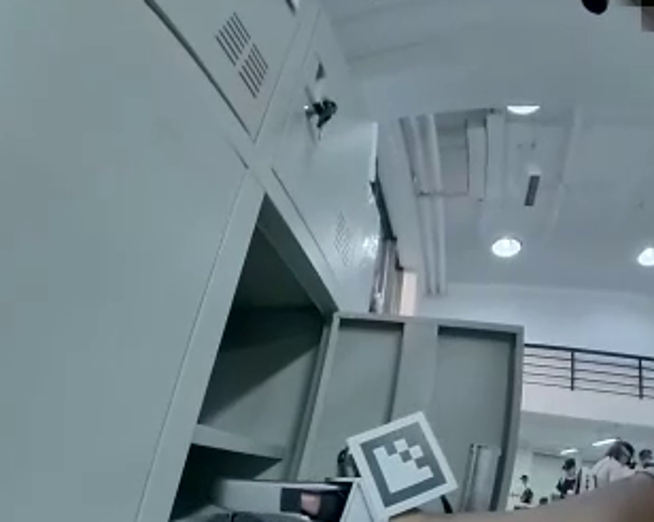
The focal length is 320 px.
Roughly how far is point x=483, y=459 from point x=419, y=438 in the actual scene?
=> About 19.7 centimetres, straight-line.
From where this photo was taken, how far away is point x=434, y=281?
=> Estimated at 769.2 centimetres.
What's the z-distance of point x=419, y=438 from the camera?
=> Estimated at 22.8 centimetres.
